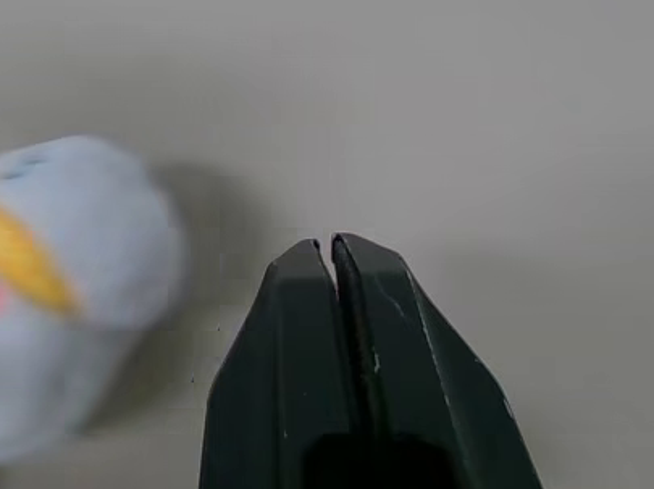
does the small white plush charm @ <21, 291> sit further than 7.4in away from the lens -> No.
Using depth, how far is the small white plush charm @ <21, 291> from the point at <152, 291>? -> 1.1in.
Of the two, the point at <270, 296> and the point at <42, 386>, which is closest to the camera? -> The point at <270, 296>.
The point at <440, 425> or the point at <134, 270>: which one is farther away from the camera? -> The point at <134, 270>.
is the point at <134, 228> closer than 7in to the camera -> Yes.
